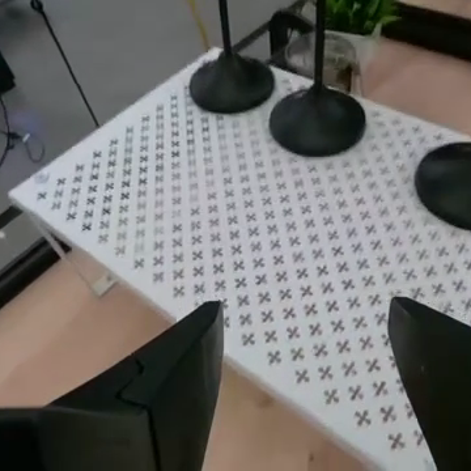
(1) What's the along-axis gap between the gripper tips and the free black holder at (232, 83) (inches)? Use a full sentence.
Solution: Ignoring sideways offset, the free black holder at (232, 83) is ahead of the fingertips along the tool axis by 9.7 in.
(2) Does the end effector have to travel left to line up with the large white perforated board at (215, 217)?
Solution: Yes
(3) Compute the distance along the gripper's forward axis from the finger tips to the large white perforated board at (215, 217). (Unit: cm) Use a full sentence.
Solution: The remaining forward travel before the fingers are even with the large white perforated board at (215, 217) is 15.4 cm.
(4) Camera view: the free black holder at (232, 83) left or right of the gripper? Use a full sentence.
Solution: For alignment with the free black holder at (232, 83), the direction of travel is left.
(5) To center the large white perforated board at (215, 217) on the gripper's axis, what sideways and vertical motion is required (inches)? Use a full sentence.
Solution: The in-plane displacement from the gripper axis to the large white perforated board at (215, 217) amounts to 1.6 in left and 0.8 in down.
